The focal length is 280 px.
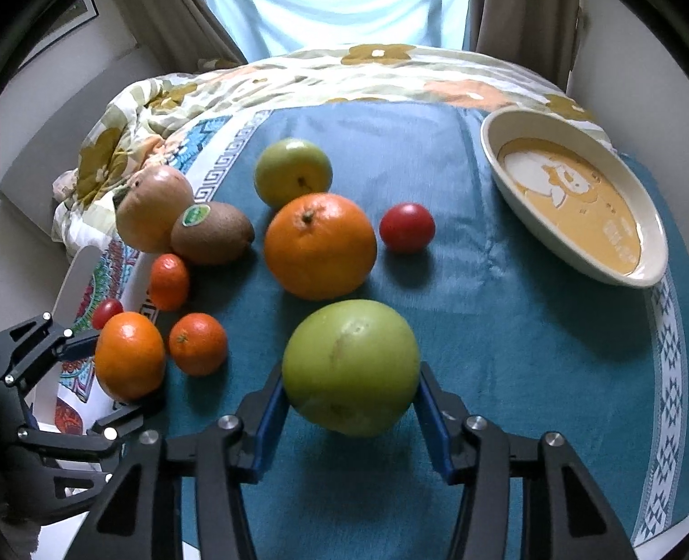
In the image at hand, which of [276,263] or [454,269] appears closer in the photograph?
[276,263]

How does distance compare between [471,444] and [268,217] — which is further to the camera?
[268,217]

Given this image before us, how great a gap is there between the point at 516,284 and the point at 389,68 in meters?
0.92

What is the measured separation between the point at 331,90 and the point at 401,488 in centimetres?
88.6

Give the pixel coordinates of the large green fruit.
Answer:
(351, 367)

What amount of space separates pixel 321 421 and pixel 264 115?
0.34 metres

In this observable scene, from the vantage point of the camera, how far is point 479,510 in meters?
0.04

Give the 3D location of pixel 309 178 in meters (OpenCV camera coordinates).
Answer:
(-0.023, -0.066, 0.171)

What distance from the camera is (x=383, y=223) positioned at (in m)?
0.16

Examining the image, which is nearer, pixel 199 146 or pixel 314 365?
pixel 314 365

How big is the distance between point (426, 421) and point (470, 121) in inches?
11.26

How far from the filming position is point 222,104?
761mm

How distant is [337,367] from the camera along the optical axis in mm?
83

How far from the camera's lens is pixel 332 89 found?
0.69 meters

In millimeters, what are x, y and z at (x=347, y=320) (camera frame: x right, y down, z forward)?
(1, 13, 92)

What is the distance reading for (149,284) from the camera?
0.16 m

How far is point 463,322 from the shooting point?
14.5 cm

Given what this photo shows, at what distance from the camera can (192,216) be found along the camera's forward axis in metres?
0.16
